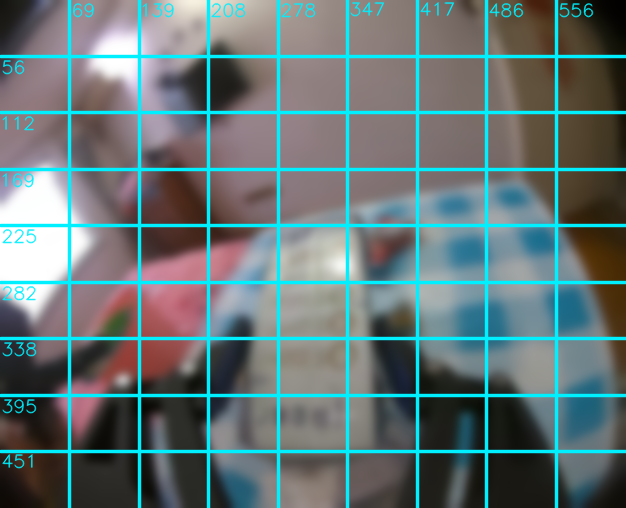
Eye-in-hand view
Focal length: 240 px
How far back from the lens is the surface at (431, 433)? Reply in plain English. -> Roughly 4.4 cm from the viewpoint.
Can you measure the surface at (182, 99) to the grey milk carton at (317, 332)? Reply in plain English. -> Around 188.1 cm, point to point.
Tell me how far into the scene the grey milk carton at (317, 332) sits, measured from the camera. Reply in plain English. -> About 9.5 cm.
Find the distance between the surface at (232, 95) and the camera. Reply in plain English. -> About 116.3 cm.
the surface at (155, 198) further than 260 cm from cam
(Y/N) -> N
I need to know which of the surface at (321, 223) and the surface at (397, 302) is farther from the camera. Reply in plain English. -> The surface at (397, 302) is deeper.
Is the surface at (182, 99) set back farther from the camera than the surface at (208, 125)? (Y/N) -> N
